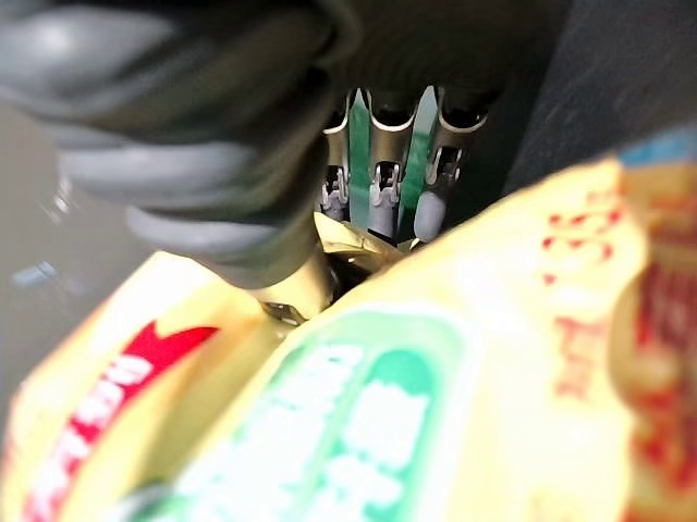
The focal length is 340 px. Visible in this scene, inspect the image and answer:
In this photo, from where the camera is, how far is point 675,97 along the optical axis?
123 millimetres

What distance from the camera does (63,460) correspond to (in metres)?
0.071

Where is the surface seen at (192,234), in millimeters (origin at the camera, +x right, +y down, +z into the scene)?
(-23, -7, 57)

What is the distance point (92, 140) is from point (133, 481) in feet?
0.191

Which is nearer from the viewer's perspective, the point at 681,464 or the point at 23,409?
the point at 681,464

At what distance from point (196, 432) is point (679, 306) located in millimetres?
90

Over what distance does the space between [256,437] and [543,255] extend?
67 millimetres

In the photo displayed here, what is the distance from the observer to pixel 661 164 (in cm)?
7.6

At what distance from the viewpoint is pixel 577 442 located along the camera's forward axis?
5.0 cm

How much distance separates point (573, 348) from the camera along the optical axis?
57 mm

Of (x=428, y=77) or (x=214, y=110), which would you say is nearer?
(x=214, y=110)

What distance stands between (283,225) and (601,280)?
62mm

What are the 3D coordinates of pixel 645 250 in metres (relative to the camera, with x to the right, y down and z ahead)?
(0.063, -0.005, 0.069)

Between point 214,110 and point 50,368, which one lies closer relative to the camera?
point 214,110

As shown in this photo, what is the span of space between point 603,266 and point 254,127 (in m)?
0.071

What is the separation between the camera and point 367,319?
6.6 cm

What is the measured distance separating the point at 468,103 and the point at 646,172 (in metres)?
0.048

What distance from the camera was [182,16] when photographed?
36 millimetres

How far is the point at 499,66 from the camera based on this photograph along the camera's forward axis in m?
0.077

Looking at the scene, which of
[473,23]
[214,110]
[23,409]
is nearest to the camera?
[214,110]

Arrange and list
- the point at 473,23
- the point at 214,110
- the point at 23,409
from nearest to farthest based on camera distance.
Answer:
1. the point at 214,110
2. the point at 473,23
3. the point at 23,409

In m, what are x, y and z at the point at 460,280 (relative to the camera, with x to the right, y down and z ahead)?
(0.025, 0.000, 0.066)

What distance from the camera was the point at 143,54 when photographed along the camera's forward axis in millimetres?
36
